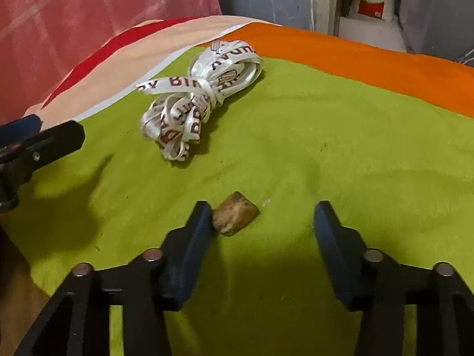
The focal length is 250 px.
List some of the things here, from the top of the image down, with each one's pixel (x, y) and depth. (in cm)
1. white printed ribbon bundle: [174, 120]; 12.8 cm
2. small brown stone: [236, 212]; 11.5 cm

